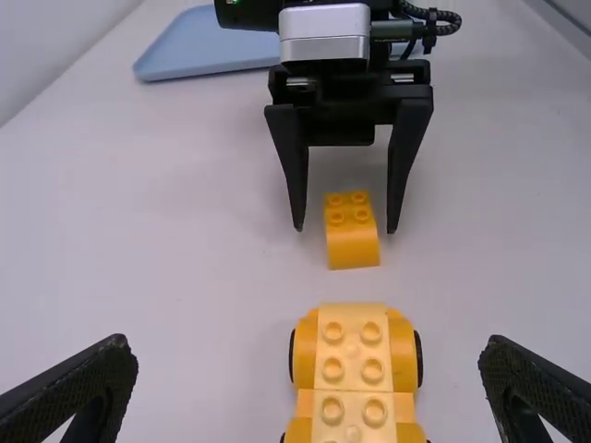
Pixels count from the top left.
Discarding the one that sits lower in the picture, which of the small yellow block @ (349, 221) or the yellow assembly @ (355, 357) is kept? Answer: The small yellow block.
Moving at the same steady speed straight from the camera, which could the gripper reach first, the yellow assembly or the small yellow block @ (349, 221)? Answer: The yellow assembly.
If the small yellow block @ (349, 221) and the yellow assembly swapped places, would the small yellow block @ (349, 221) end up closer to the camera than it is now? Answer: Yes.
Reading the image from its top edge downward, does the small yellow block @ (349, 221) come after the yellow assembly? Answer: No.
